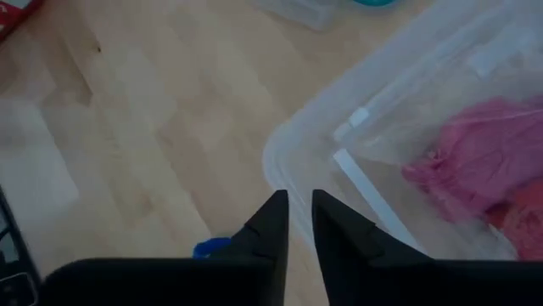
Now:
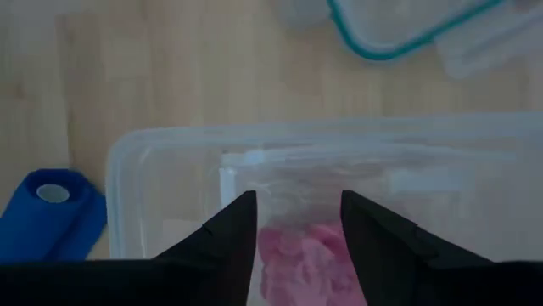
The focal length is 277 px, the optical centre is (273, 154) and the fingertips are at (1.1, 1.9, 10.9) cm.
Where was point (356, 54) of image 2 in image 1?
[378, 7]
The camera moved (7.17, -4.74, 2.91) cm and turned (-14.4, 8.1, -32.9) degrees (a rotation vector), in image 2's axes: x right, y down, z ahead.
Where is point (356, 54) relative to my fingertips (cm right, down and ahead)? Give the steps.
Same point in image 1: (378, 7)
Lens distortion: small
With the camera's turn undone = (378, 7) rotated by (14.4, -8.1, 32.9) degrees = (435, 3)
Shift in x = 435 - 356 = 79 px
Pixels from centre = 435 - 273 = 162 px
Depth = (focal length × move right - pixels from centre × move ahead) / shift = (277 × 7.17 - 162 × 2.91) / 79 = (1986.09 - 471.42) / 79 = 1514.67 / 79 = 19.2 cm
Right of the camera = (x - centre x) × depth / focal length = (356 - 273) × 19.2 / 277 = 5.8 cm
Down from the camera = (y - centre y) × depth / focal length = (54 - 154) × 19.2 / 277 = -6.9 cm
Offset = (right, down, depth) - fingertips = (5.8, -6.9, 19.2) - (1.1, 1.9, 10.9) = (4.7, -8.8, 8.3) cm
Would the fingertips close on that exact spot? no
